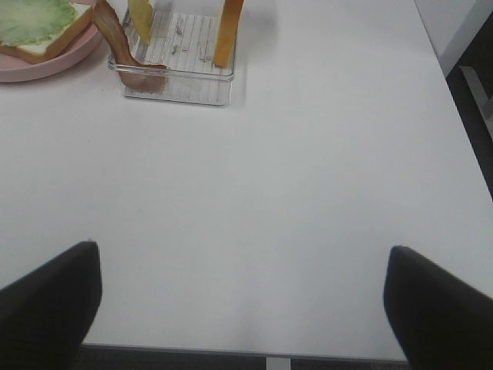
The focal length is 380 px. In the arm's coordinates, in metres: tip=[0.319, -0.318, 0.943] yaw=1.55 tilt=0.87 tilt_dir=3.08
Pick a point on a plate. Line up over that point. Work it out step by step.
Plate: pixel (16, 69)
Spot straight below the gripper: (226, 340)
Error right in the image ≈ -0.227 m
Error up in the image ≈ 0.262 m
Image right, in the arm's axes = (cos(yaw), sin(yaw)) = (cos(1.55), sin(1.55)) = (0.021, 1.000)
Image up, in the arm's axes = (-sin(yaw), cos(yaw)) = (-1.000, 0.021)
Move = error right × image right + error up × image up = -0.227 × (0.021, 1.000) + 0.262 × (-1.000, 0.021) = (-0.267, -0.221) m
Target = tip + move = (0.319, -0.318) + (-0.267, -0.221) = (0.052, -0.539) m
Distance to move = √((-0.267)² + (-0.221)²) = 0.347 m
Lined up already (within 0.02 m)? 0.347 ≥ 0.02, so no
